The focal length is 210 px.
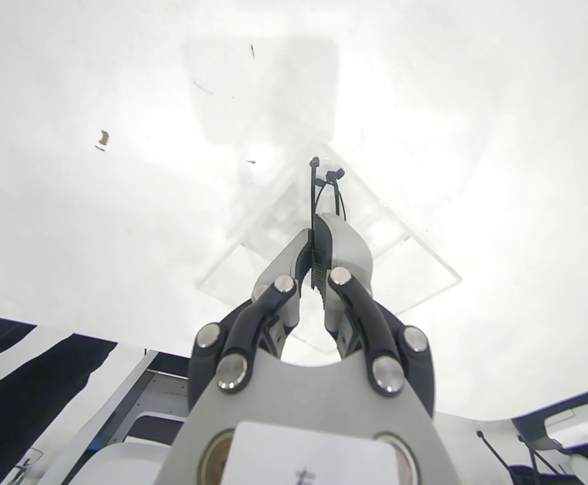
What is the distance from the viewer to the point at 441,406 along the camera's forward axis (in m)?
0.274

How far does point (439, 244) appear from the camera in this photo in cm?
13.8

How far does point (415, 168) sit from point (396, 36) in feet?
0.192

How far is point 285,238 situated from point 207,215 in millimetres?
51

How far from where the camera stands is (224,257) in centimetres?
14.5

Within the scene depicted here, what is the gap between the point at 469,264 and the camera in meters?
0.148

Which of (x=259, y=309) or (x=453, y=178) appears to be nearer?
(x=259, y=309)

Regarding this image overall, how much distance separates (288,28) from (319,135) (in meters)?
0.042

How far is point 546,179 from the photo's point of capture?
115mm

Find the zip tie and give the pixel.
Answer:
(313, 197)

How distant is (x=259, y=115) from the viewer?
100mm

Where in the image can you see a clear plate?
[414,272]

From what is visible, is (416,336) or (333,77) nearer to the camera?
(416,336)

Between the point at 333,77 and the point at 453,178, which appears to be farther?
the point at 453,178

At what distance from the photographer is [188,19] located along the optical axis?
0.083 meters

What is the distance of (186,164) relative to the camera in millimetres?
112

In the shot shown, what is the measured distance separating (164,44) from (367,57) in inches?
3.41

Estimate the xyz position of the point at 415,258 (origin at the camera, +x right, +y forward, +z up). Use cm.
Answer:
(7.4, 14.5, -2.3)

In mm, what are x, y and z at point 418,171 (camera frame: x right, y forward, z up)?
(59, 113, 31)
